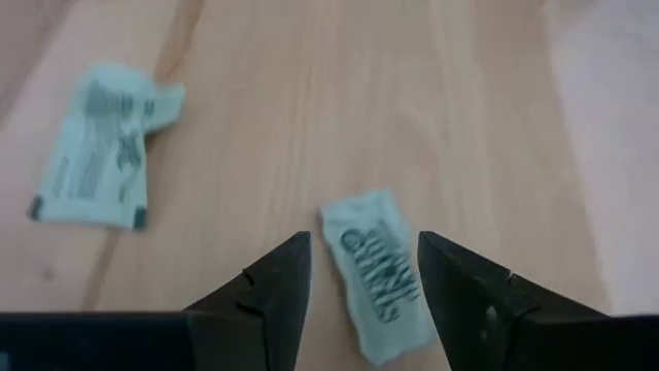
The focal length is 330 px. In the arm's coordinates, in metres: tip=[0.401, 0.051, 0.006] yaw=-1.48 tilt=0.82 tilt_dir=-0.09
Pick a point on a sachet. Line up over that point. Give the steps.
Sachet: pixel (378, 272)
Where the gripper would land: (355, 252)
Gap right in the image: about 0.007 m
Gap up in the image: about -0.007 m
Image right, in the arm's axes = (cos(yaw), sin(yaw)) = (cos(-1.48), sin(-1.48)) = (0.091, -0.996)
Image up, in the arm's axes = (-sin(yaw), cos(yaw)) = (0.996, 0.091)
Move = gap right * image right + gap up * image up = 0.007 * (0.091, -0.996) + (-0.007) * (0.996, 0.091) = (-0.006, -0.008) m
Target = tip + move = (0.401, 0.051) + (-0.006, -0.008) = (0.395, 0.043) m
Distance to move = sqrt((-0.006)^2 + (-0.008)^2) = 0.010 m
Lined up to begin with (within 0.02 m)? 0.010 < 0.02, so yes
